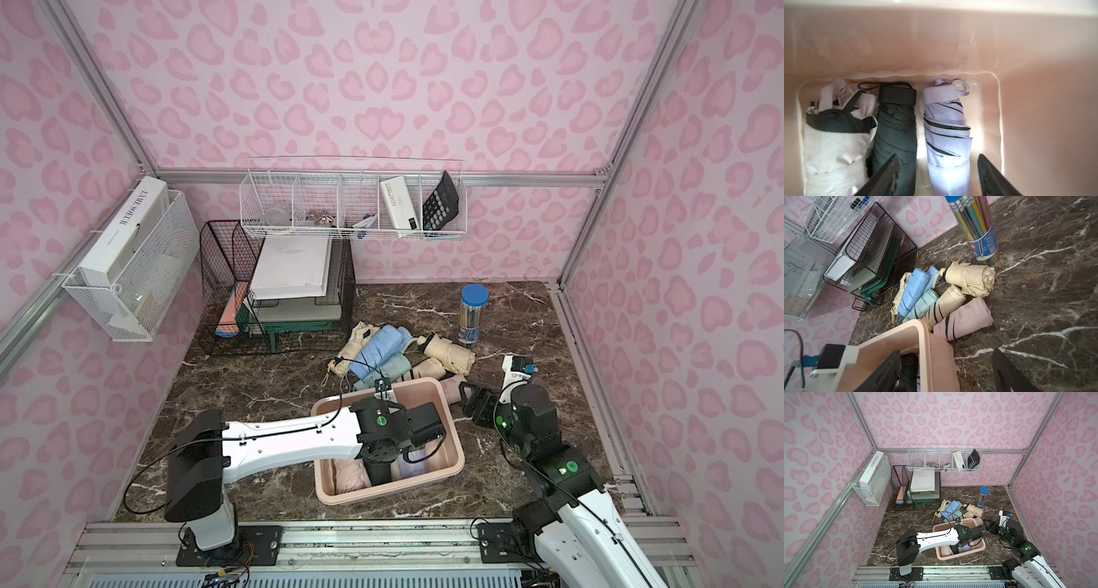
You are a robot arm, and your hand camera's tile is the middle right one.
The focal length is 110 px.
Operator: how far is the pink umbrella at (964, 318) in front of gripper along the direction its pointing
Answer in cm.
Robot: About 14 cm along the axis.
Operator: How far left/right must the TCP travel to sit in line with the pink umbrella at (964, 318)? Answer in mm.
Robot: 50 mm to the right, roughly.
